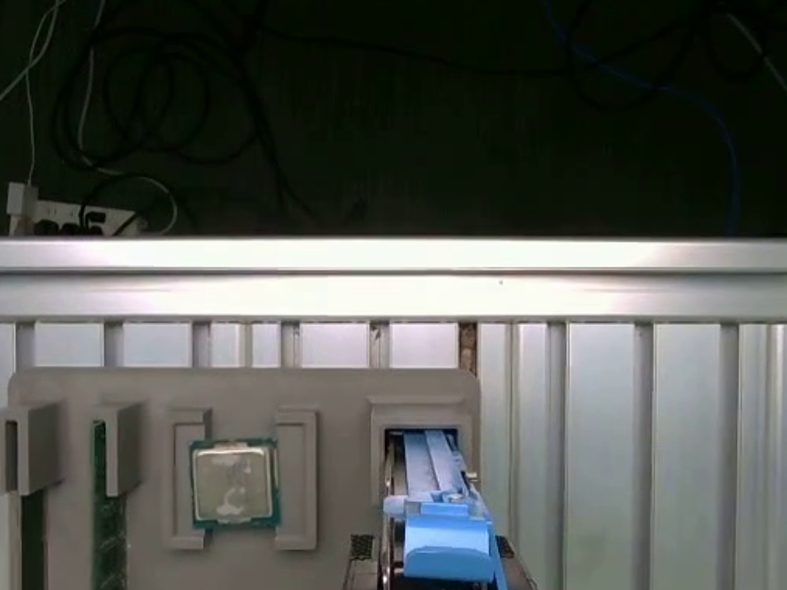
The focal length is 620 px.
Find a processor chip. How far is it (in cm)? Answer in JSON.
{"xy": [233, 485], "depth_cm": 25.5}
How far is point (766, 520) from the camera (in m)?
0.280
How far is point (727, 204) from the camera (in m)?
1.108
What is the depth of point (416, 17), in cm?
108.7
